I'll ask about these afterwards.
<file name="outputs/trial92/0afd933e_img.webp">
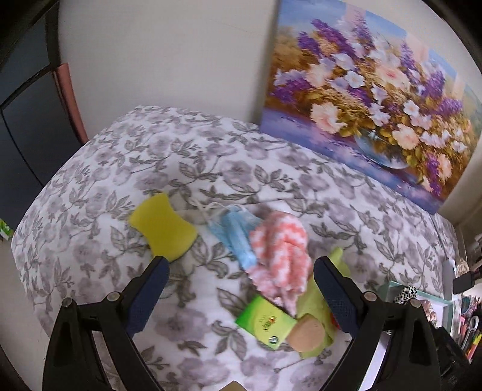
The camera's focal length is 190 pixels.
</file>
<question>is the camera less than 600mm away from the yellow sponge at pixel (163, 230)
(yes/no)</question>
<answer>yes</answer>
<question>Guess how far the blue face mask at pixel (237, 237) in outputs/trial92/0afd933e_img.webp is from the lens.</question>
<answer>247mm</answer>
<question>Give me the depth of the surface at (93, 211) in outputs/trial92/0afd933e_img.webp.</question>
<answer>288mm</answer>
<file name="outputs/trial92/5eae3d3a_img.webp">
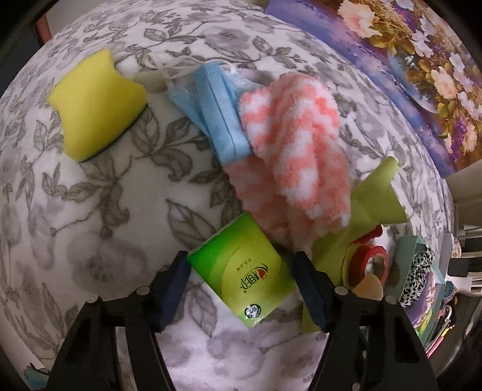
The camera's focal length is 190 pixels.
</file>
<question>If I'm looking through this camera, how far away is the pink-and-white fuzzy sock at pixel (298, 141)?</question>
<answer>92mm</answer>
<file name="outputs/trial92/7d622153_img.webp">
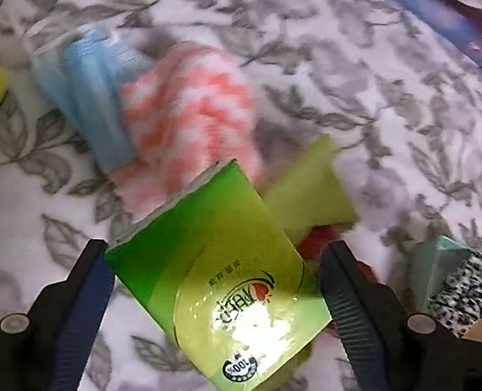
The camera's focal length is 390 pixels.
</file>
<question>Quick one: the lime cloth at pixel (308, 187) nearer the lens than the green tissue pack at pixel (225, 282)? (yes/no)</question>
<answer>no</answer>
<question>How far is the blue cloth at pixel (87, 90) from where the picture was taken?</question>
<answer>207mm</answer>
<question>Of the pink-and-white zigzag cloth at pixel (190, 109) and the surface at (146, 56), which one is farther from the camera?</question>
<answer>the surface at (146, 56)</answer>
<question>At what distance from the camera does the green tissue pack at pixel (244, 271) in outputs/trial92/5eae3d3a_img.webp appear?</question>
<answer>105mm</answer>
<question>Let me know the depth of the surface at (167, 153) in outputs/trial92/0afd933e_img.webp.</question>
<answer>390mm</answer>
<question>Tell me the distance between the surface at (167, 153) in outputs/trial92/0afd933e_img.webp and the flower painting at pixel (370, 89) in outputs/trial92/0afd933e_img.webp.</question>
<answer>480mm</answer>
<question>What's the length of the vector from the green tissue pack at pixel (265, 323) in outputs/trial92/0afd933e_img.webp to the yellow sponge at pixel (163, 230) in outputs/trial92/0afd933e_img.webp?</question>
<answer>183mm</answer>
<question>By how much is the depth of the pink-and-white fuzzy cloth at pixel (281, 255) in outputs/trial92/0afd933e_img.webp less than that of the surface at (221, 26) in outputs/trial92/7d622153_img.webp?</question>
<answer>73mm</answer>
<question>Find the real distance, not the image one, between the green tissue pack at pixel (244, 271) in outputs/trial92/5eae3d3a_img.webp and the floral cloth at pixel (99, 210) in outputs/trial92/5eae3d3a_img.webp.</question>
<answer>115mm</answer>
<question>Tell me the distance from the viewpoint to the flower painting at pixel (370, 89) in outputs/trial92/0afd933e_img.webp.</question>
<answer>259mm</answer>
